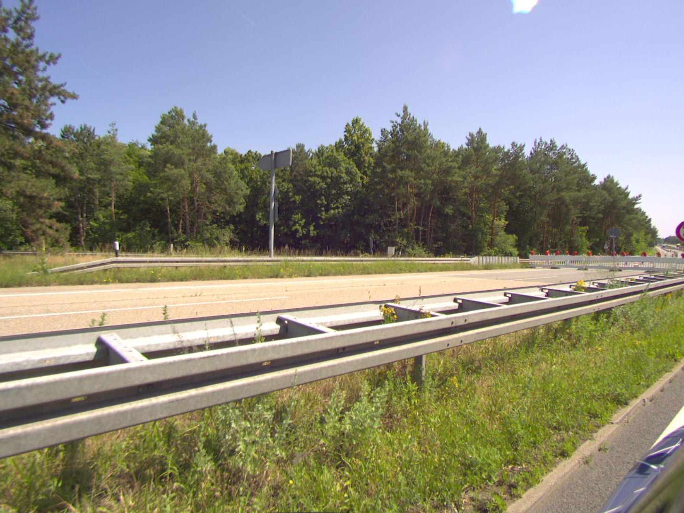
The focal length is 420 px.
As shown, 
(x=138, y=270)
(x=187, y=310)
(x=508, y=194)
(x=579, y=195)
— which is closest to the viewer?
(x=187, y=310)

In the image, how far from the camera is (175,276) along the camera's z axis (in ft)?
46.7

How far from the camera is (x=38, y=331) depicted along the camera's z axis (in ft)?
17.1

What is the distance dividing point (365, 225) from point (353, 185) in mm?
4757

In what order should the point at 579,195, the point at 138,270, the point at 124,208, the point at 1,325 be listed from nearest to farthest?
1. the point at 1,325
2. the point at 138,270
3. the point at 124,208
4. the point at 579,195

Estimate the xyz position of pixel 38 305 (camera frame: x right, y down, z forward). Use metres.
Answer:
(-5.65, 0.88, 7.53)

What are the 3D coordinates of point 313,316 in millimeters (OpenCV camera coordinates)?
(-479, 953, 7034)

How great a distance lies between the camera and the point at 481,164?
52982mm

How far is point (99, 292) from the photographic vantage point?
9.94 meters

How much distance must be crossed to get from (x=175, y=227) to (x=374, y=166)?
23.3 m

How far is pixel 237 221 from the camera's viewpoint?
5482 cm

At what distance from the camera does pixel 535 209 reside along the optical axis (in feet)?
209

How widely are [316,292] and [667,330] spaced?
7.01 m

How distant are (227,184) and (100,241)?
14.1 metres

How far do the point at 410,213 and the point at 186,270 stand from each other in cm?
4325

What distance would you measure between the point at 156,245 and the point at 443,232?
115ft

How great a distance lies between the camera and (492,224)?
187 feet

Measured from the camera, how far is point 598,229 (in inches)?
3196

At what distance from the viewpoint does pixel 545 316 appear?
17.1ft

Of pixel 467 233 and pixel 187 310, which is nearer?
pixel 187 310

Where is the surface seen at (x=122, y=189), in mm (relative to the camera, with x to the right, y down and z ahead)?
(-23793, -7016, 44235)

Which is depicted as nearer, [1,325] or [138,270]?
[1,325]

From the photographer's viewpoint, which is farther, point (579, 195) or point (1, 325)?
point (579, 195)
